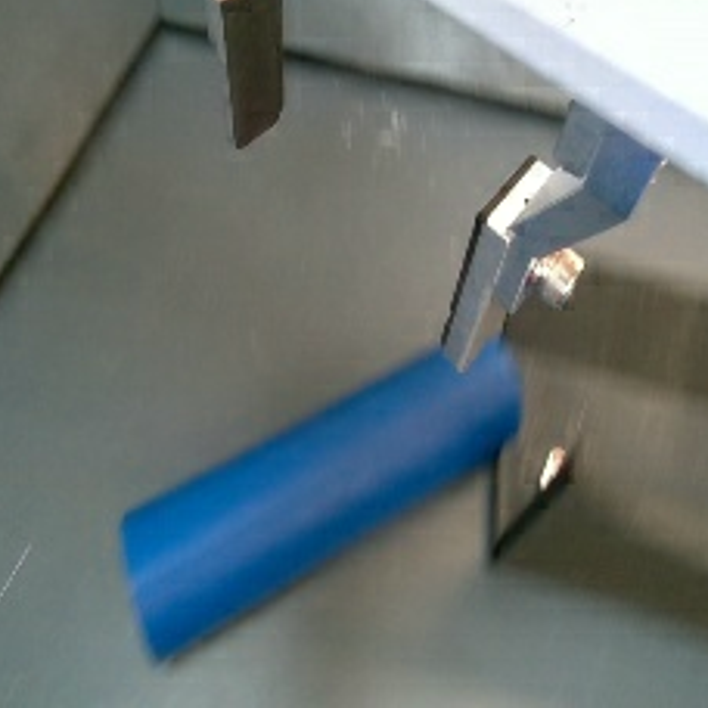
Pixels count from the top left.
Lengthwise, the cylinder at (206, 551) comes in at around 150 millimeters.
Seen from the camera, the cylinder at (206, 551) lies at a depth of 158 millimeters.
